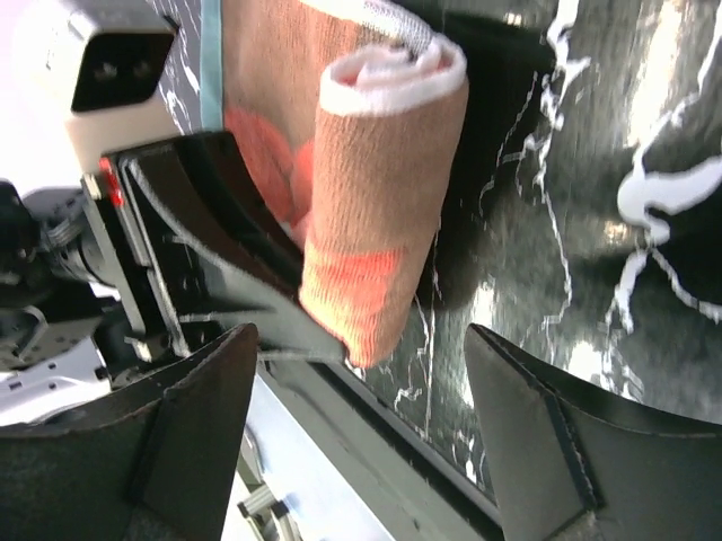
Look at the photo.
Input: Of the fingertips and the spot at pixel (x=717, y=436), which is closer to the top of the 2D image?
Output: The fingertips.
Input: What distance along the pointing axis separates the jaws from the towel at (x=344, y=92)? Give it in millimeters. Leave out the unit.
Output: 35
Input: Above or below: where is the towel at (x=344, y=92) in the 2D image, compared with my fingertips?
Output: Above.
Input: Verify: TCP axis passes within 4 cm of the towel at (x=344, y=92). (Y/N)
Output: N.
